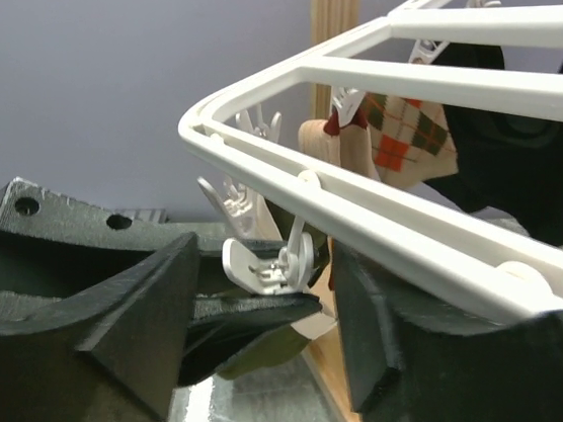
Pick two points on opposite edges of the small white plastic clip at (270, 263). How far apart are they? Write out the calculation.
Physical size ~ 3.4 cm
Edges: (228, 277), (313, 249)
Size in pixels = sqrt((313 - 228)**2 + (277 - 249)**2) = 89 px
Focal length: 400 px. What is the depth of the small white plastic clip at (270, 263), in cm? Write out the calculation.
Depth = focal length * physical size / size in pixels = 400 * 3.4 / 89 = 15.3 cm
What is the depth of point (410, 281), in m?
0.091
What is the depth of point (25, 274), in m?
0.147
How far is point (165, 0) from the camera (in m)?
0.463
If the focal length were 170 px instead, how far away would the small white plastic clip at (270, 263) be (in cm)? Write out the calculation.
Depth = focal length * physical size / size in pixels = 170 * 3.4 / 89 = 6.5 cm
